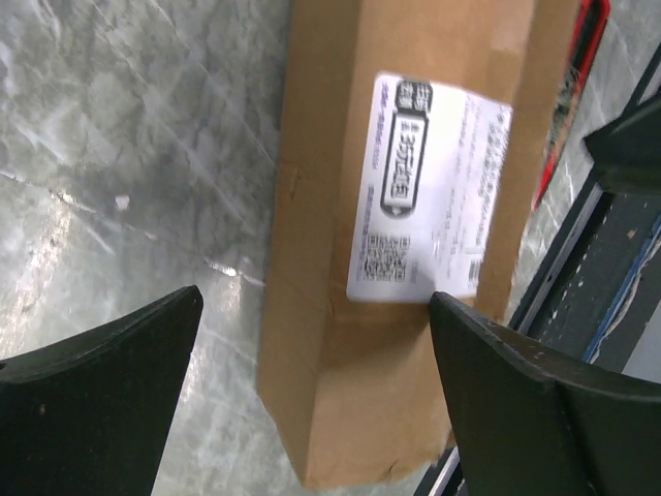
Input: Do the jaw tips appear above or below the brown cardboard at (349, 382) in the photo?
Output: above
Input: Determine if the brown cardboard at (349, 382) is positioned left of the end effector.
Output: no
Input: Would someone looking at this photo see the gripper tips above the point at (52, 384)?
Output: yes
